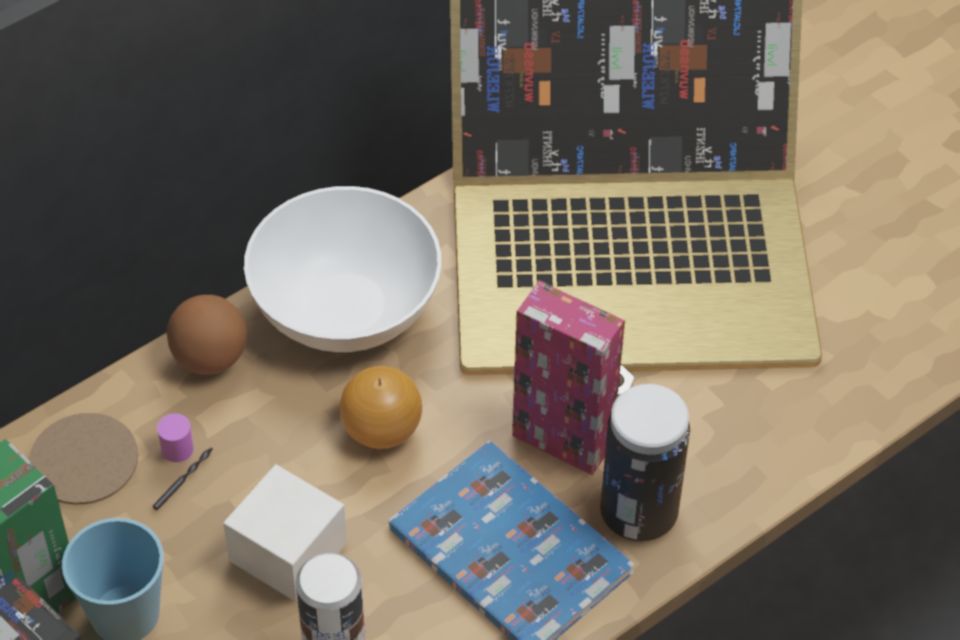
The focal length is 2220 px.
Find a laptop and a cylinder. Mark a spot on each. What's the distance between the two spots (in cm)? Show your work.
Laptop: at (632, 176), depth ≈ 219.8 cm
Cylinder: at (175, 438), depth ≈ 198.0 cm
Difference across the image ≈ 49.0 cm
Depth difference = 219.8 - 198.0 = 21.8 cm
Straight-line distance = √(difference across the image² + depth difference²) = √(49.0² + 21.8²) = 53.6 cm
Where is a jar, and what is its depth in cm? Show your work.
Location: (644, 462)
Edge pixels: (604, 458), (685, 466)
Size in pixels = √((685 - 604)² + (466 - 458)²) = 81 px
Physical size ≈ 6.8 cm
Distance from the camera = focal length · physical size / size in pixels = 2220 · 6.8 / 81 = 186.4 cm
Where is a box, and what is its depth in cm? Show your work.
Location: (283, 529)
Edge pixels: (257, 577), (312, 487)
Size in pixels = √((312 - 257)² + (577 - 487)²) = 105 px
Physical size ≈ 9.1 cm
Distance from the camera = focal length · physical size / size in pixels = 2220 · 9.1 / 105 = 192.4 cm
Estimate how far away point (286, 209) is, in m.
2.109
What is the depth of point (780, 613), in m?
2.614
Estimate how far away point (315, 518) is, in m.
1.897
